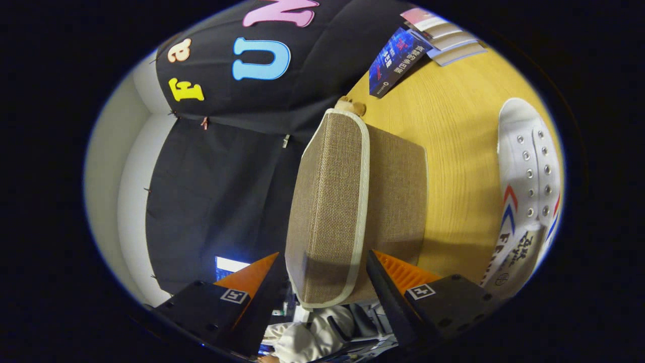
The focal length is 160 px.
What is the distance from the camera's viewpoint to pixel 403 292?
0.071 m

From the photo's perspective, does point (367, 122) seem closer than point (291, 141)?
Yes

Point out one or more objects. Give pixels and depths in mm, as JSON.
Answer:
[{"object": "storage box", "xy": [353, 201], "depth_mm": 163}]

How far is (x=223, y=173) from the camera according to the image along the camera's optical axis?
950 millimetres

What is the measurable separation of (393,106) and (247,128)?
3.497ft

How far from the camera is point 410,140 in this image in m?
0.281

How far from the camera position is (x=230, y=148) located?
0.988 metres

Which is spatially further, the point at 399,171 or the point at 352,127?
the point at 399,171

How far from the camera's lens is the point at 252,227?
0.964 meters

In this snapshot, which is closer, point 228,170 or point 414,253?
point 414,253

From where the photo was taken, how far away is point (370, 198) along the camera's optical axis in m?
0.182

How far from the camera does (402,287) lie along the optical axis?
0.256 ft

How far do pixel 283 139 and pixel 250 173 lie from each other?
364 mm

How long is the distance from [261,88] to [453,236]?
41.54 inches

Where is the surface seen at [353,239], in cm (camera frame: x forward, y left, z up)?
(15.7, -2.7, -5.9)

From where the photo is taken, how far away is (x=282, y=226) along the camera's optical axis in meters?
1.033

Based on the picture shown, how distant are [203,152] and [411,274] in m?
1.295

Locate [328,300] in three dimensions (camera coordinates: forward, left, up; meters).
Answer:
(0.139, -0.002, -0.138)
